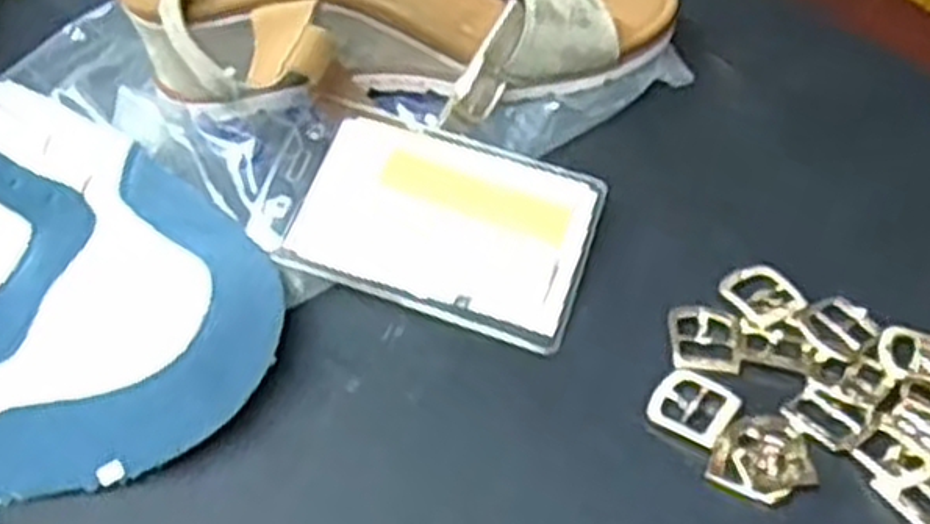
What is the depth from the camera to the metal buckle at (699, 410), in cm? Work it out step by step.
Edges: (655, 386), (725, 429)
Actual size parallel to the image plane ≈ 2.8 cm
Size in the image = √((725 − 655)² + (429 − 386)²) = 82 px
Focal length ≈ 1160 px
Depth = focal length × actual size / size in the image = 1160 × 2.8 / 82 = 39.6 cm
